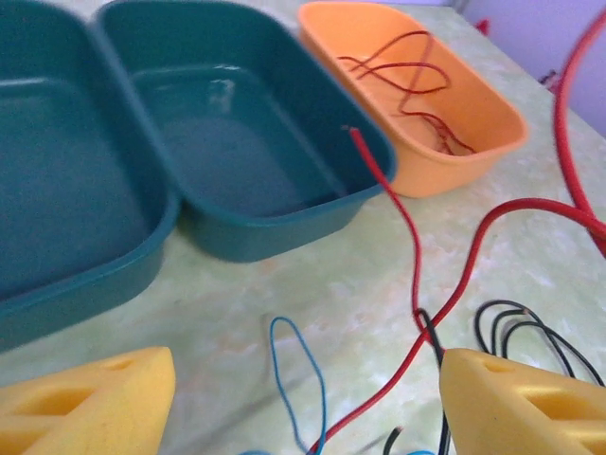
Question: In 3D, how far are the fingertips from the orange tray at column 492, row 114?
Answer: around 37.4cm

